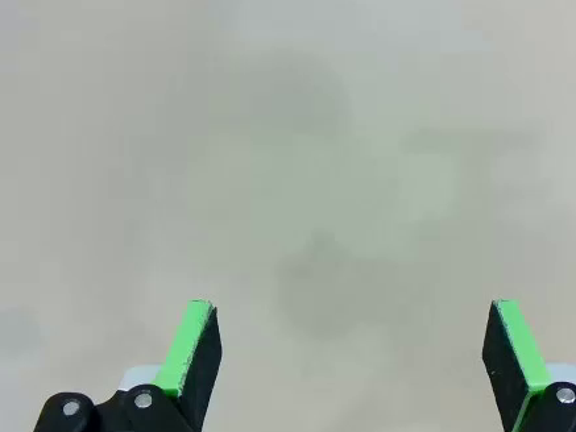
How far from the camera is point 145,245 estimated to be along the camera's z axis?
0.847 ft

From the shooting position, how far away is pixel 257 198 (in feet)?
0.866

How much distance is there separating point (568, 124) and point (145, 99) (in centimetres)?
27.4

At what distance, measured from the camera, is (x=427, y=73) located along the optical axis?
0.276m

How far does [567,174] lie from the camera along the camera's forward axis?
0.280m

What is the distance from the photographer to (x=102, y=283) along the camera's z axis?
0.836 ft

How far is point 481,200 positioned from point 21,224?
0.275m

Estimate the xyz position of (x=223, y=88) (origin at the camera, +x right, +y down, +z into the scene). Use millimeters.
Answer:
(-38, -72, 266)

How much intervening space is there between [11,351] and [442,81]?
0.311 m

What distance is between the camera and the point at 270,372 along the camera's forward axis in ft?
0.849

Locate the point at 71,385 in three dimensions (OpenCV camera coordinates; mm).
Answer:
(-128, 99, 250)

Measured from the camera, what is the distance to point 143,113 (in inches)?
10.32

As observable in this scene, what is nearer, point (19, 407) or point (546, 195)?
point (19, 407)

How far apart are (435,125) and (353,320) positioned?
0.125m

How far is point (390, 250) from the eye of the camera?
0.268 meters

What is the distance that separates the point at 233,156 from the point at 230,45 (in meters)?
0.067

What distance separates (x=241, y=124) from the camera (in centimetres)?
26.6

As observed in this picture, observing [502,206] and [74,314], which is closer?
[74,314]

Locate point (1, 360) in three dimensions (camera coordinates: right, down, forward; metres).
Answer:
(-0.175, 0.089, 0.247)

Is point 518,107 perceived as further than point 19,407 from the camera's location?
Yes

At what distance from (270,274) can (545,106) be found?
0.687ft
